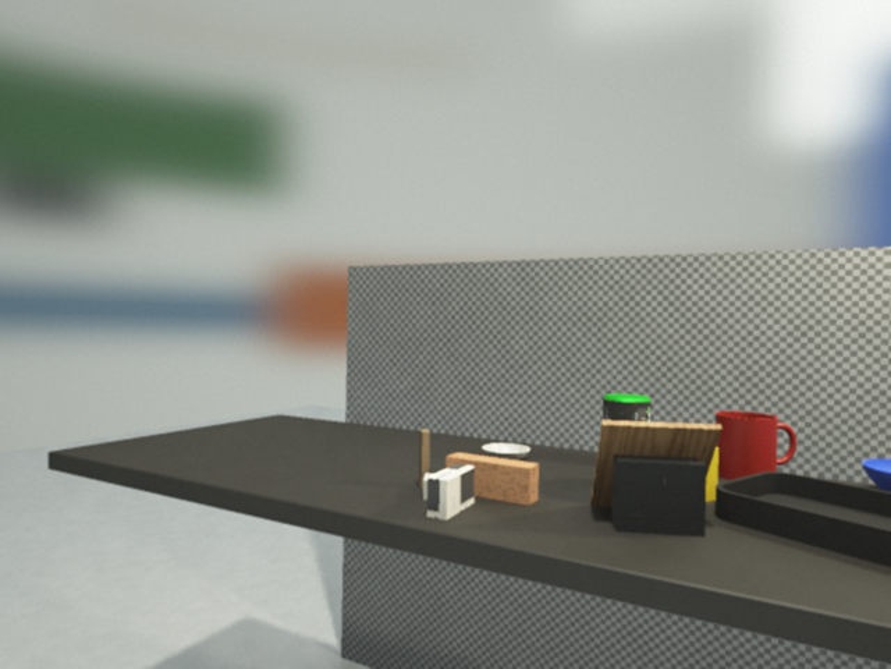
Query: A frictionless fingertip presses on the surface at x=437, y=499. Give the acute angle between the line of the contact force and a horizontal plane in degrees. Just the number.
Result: 0
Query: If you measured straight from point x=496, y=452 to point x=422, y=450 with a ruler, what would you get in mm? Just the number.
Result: 196
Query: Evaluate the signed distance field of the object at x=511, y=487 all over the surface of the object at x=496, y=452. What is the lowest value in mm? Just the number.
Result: 157
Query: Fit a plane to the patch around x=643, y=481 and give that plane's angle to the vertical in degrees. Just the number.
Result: 0
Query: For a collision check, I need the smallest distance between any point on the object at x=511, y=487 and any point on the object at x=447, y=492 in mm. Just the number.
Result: 28
